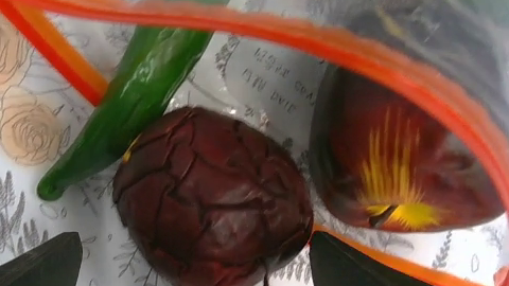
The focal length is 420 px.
Query: Hey, how wide's the food at column 212, row 199 (inches)? Leave out the unit.
Result: 2.4
